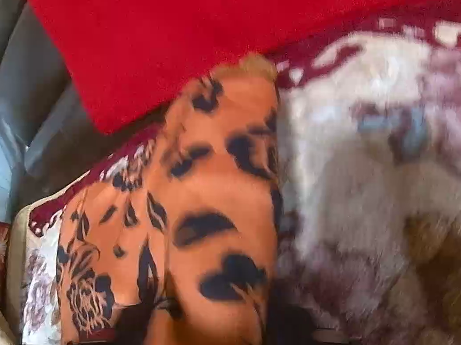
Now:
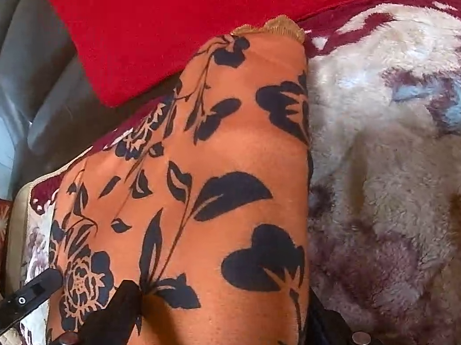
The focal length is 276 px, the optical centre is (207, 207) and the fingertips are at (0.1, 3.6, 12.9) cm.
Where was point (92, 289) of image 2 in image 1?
[96, 306]
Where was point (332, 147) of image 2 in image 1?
[304, 176]
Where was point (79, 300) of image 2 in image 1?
[88, 316]
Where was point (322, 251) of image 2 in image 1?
[295, 268]
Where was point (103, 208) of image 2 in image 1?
[104, 235]
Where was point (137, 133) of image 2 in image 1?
[131, 167]
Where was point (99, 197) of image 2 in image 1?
[99, 224]
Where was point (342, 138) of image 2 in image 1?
[313, 167]
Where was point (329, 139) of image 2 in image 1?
[302, 168]
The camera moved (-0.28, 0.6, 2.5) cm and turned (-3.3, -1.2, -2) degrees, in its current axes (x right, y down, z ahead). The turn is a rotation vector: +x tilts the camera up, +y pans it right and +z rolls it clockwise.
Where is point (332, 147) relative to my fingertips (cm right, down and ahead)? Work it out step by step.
Same point in image 1: (304, 176)
Lens distortion: too large to triangulate
Depth ≈ 12.7 cm
Right of the camera ≈ 6.3 cm
Down from the camera ≈ -3.0 cm
Offset = (right, down, depth) − fingertips = (6.3, -3.0, 12.7) − (0.1, 3.6, 12.9) = (6.2, -6.6, -0.2) cm
Would closing now pinch that exact spot? no
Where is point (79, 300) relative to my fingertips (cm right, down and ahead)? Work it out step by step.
Same point in image 1: (88, 316)
Lens distortion: too large to triangulate
Depth ≈ 15.4 cm
Right of the camera ≈ -8.2 cm
Down from the camera ≈ 6.0 cm
Offset = (right, down, depth) − fingertips = (-8.2, 6.0, 15.4) − (0.1, 3.6, 12.9) = (-8.3, 2.4, 2.5) cm
Would closing now pinch that exact spot? no
